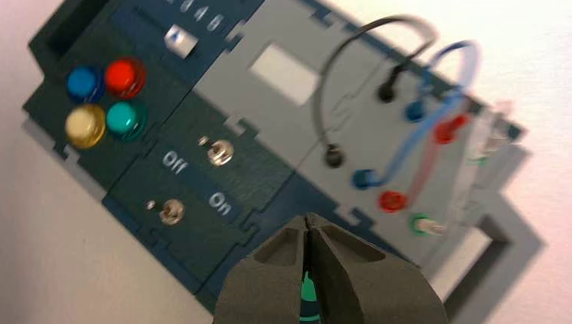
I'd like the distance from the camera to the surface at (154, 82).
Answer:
Its depth is about 24.6 cm.
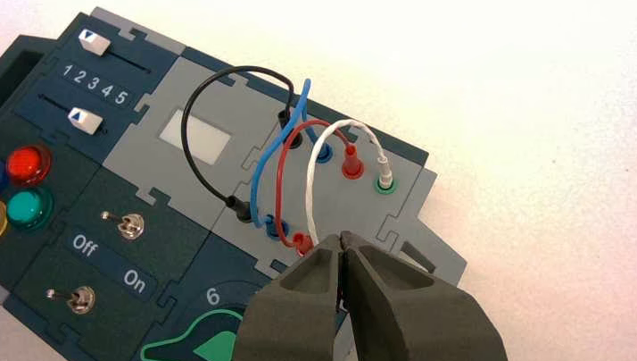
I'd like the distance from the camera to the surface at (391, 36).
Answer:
Its depth is about 33.6 cm.
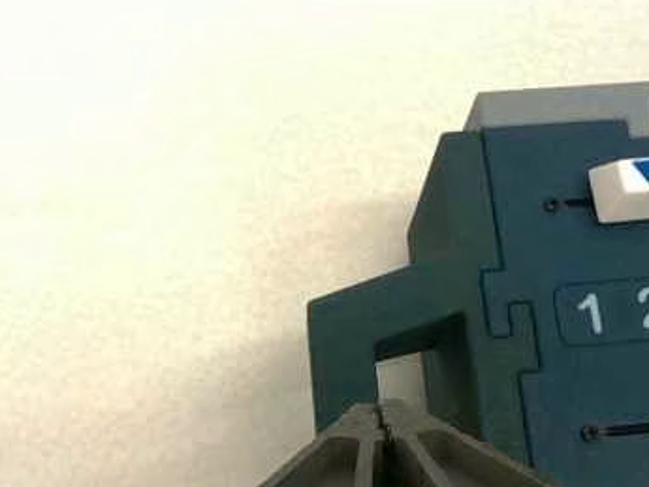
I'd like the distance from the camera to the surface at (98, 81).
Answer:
Its depth is about 26.2 cm.
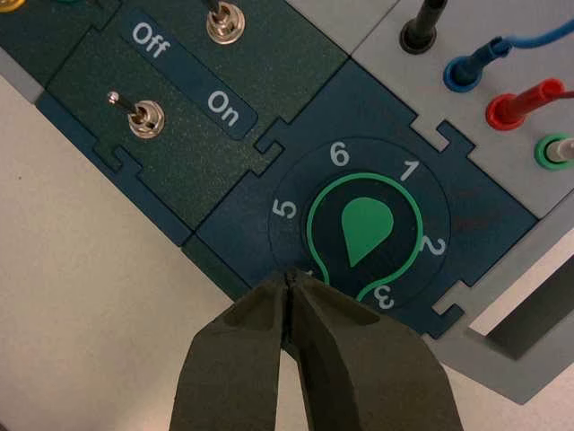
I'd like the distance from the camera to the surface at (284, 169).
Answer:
Its depth is about 16.3 cm.
